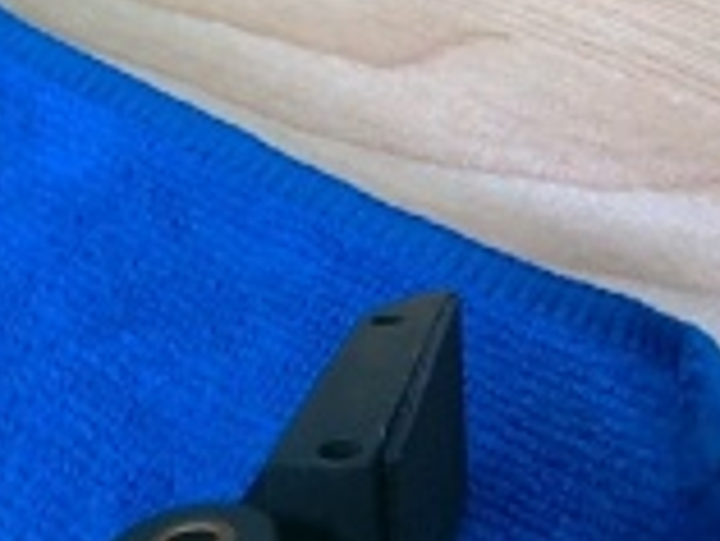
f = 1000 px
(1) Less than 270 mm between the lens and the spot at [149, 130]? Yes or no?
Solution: Yes.
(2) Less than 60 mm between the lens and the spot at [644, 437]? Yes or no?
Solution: No.
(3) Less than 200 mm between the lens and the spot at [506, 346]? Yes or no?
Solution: Yes.
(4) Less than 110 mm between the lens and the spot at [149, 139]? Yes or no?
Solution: No.
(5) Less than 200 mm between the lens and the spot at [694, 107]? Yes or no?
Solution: Yes.
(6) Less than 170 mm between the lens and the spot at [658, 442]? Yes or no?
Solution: Yes.
